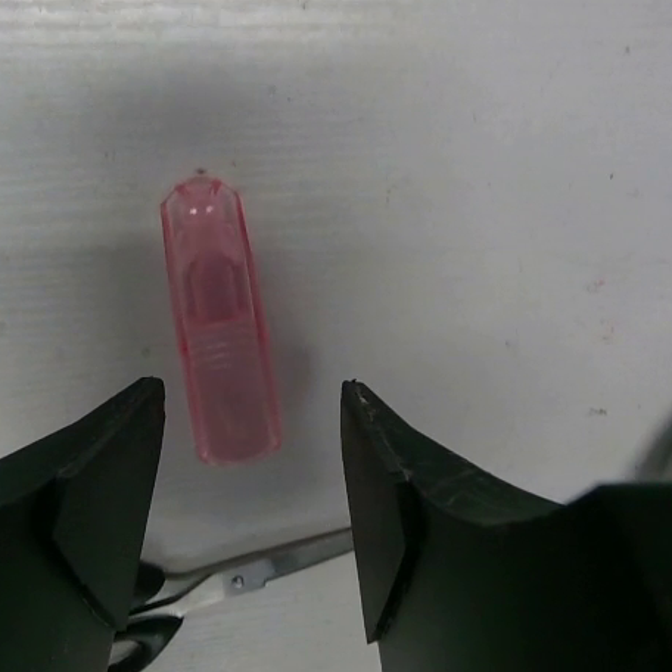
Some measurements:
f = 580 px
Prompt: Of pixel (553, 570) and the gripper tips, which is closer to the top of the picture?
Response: the gripper tips

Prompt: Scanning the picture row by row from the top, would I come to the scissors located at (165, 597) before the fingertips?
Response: no

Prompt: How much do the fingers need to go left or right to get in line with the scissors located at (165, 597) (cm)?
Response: left 3.2 centimetres

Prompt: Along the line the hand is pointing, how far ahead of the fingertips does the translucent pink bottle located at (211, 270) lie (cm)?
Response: 2.6 centimetres

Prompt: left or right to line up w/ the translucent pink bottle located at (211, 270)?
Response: left

